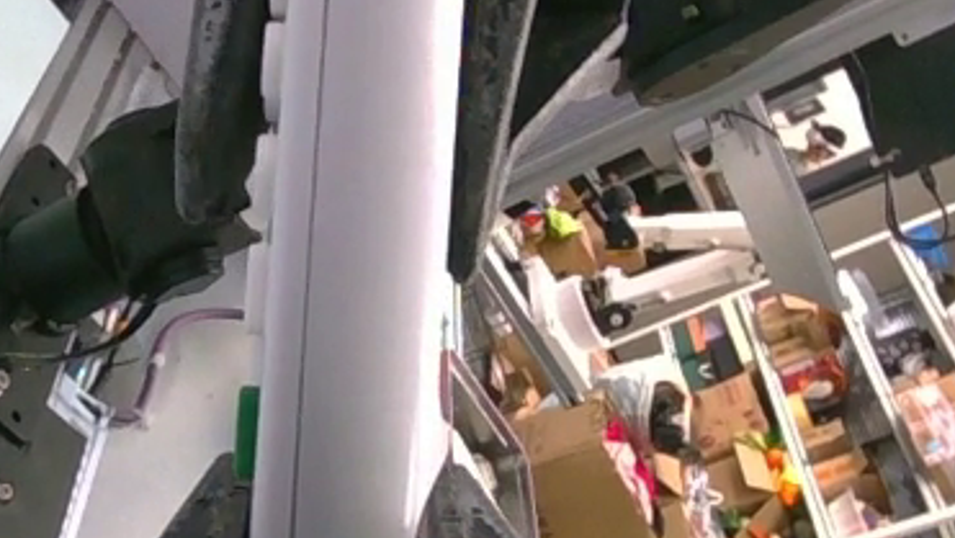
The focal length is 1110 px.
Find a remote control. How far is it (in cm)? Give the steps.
Pixel: (359, 207)
Opposite edges: (262, 330), (442, 340)
Size in the image = √((442 − 262)² + (340 − 330)²) = 180 px
Real size ≈ 1.7 cm
Distance = focal length × real size ÷ size in the image = 1110 × 1.7 ÷ 180 = 10.5 cm
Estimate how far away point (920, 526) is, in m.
3.953
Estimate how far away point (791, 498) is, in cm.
425.5
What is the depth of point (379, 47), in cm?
10.5
